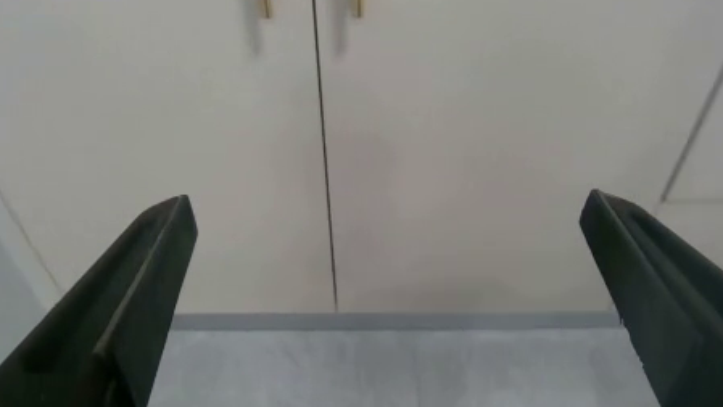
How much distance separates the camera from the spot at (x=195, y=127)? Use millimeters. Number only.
564

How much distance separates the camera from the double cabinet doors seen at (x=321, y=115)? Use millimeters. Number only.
554

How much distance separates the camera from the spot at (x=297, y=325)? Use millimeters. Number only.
885

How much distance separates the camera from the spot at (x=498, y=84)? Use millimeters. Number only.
530

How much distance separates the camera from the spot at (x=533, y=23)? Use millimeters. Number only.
491

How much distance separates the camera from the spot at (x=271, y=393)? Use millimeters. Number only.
799

